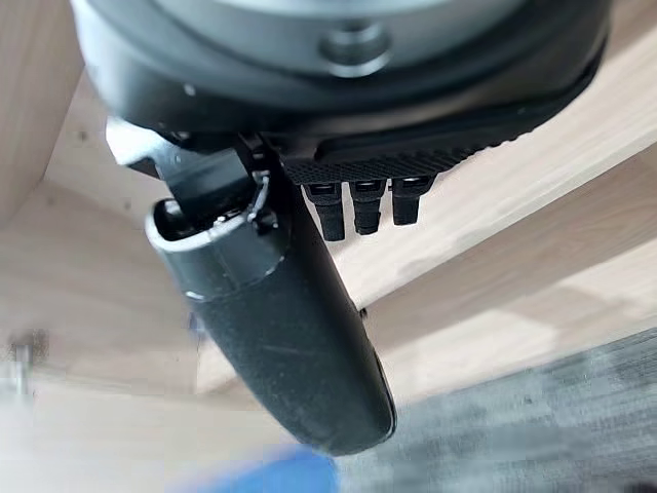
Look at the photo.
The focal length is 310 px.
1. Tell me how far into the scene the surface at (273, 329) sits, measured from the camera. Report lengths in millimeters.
Approximately 68 millimeters.
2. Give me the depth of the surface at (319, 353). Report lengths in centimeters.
I'd estimate 7.2 centimeters.
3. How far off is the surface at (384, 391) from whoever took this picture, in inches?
That's 3.5 inches.
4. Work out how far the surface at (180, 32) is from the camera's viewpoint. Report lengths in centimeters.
4.3 centimeters, roughly.
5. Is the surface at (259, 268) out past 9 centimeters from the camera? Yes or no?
no
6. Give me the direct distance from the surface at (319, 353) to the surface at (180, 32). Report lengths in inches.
roughly 2.5 inches
